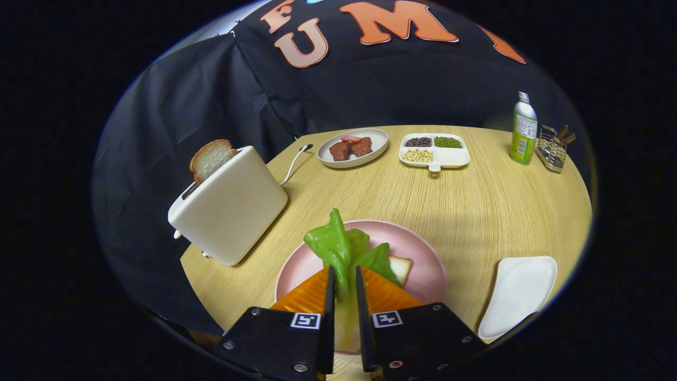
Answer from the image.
Calculate the distance from the point at (x=367, y=307) to the point at (x=453, y=215). In inches, please. Number only.
Answer:
8.3
farther from camera: the point at (x=298, y=316) than the point at (x=255, y=272)? Yes or no?
Answer:
no
How far would I have to move to get from the point at (x=423, y=81) to the point at (x=298, y=316) in a straight line in inches? Number only.
Answer:
27.4
Tell me: the point at (x=367, y=307) or the point at (x=453, y=215), which is nearer the camera?
Answer:
point at (x=367, y=307)
